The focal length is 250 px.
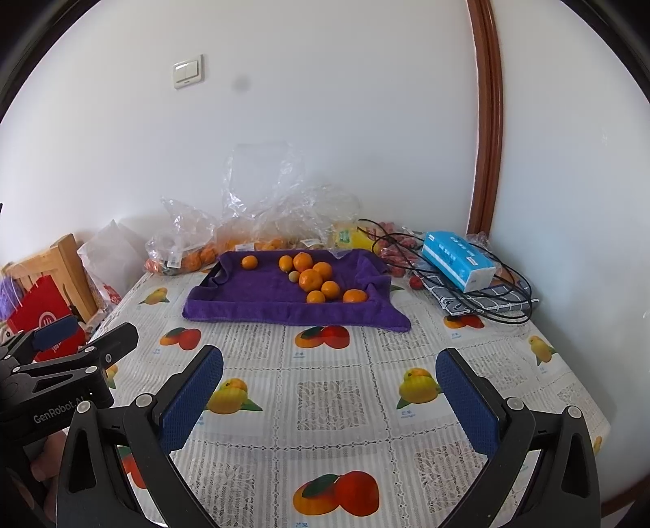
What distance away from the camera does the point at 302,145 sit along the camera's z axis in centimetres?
56.0

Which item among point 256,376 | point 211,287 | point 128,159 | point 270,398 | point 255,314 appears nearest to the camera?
point 270,398

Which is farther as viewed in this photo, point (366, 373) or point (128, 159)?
point (128, 159)

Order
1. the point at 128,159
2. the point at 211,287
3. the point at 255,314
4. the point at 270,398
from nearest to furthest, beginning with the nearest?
1. the point at 270,398
2. the point at 255,314
3. the point at 211,287
4. the point at 128,159

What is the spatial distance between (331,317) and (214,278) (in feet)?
0.904

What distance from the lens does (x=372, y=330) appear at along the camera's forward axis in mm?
386

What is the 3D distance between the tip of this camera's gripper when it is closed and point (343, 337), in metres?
0.253

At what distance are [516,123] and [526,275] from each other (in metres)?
0.395

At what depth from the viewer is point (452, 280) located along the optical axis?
46.0 centimetres

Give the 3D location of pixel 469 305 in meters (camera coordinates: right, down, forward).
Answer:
(0.250, 0.051, 0.397)

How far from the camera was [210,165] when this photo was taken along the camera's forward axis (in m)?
0.563

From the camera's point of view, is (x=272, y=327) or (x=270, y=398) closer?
(x=270, y=398)

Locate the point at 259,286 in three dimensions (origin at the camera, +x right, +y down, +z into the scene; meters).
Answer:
(-0.141, 0.019, 0.493)

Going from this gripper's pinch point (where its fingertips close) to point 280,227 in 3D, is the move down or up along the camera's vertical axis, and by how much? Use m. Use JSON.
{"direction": "up", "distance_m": 0.150}

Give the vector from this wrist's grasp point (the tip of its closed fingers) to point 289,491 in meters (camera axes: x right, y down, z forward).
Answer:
(-0.040, 0.173, 0.047)

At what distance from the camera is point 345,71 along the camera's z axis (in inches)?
17.96

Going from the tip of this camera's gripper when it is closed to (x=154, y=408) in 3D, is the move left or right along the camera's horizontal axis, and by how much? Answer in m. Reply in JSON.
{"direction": "left", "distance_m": 0.058}

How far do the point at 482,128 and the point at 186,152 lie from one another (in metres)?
0.814

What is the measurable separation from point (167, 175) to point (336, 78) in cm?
52.3

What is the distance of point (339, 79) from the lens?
1.540 feet

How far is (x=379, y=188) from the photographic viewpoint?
0.631 meters

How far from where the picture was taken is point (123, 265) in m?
0.549

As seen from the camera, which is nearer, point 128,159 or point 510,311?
point 510,311

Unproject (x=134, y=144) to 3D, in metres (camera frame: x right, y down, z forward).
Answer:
(-0.570, -0.389, 0.487)

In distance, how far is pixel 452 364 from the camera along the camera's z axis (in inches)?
3.66

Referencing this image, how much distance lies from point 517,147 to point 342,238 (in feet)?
1.731

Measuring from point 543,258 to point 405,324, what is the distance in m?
0.391
